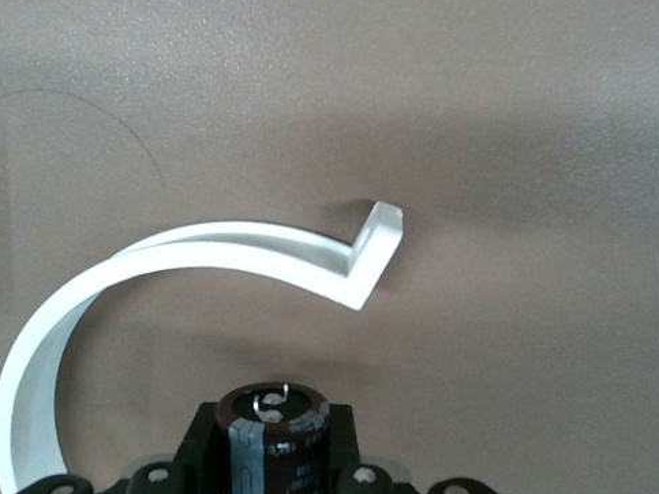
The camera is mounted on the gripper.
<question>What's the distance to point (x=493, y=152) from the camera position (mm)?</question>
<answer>157</answer>
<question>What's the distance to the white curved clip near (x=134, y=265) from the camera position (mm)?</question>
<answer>147</answer>
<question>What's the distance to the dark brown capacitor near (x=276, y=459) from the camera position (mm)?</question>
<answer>125</answer>
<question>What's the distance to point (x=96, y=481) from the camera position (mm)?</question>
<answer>197</answer>
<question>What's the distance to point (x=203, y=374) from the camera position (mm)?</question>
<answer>182</answer>
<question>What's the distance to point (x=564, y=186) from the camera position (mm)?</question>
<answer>158</answer>
